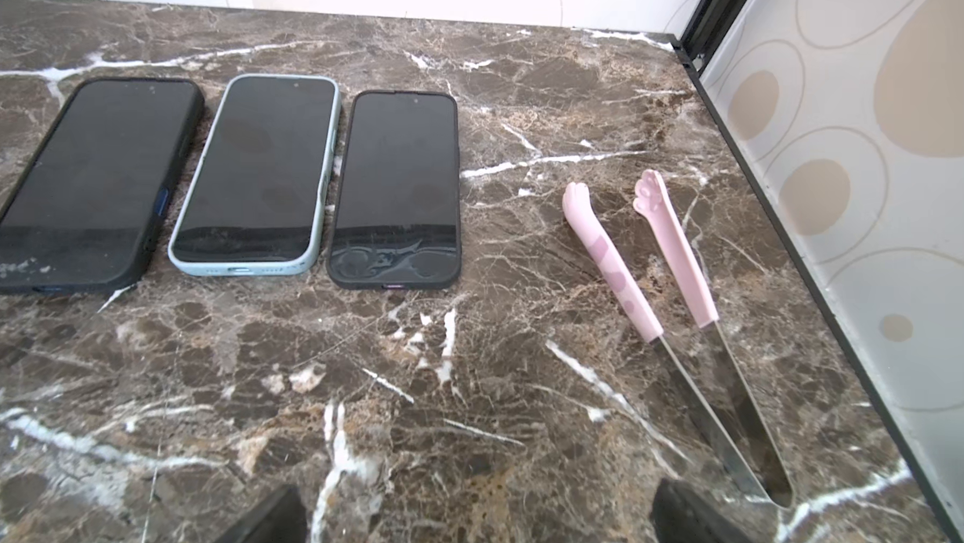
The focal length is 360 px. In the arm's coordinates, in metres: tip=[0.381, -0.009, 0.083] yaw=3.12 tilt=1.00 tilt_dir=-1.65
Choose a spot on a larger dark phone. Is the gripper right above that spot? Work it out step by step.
Larger dark phone: at (88, 183)
Where the gripper would land: (463, 510)
Gap right in the picture ≈ -0.215 m
Gap up in the picture ≈ 0.152 m
Picture right, in the arm's axes = (cos(yaw), sin(yaw)) = (cos(3.12), sin(3.12)) = (-1.000, 0.022)
Picture up, in the arm's axes = (-sin(yaw), cos(yaw)) = (-0.022, -1.000)
Move = gap right × picture right + gap up × picture up = -0.215 × (-1.000, 0.022) + 0.152 × (-0.022, -1.000) = (0.212, -0.157) m
New position = tip + move = (0.381, -0.009) + (0.212, -0.157) = (0.593, -0.166) m
Length of the move = √(0.212² + (-0.157)²) = 0.264 m
Lined up (within 0.02 m)? 0.264 ≥ 0.02, so no
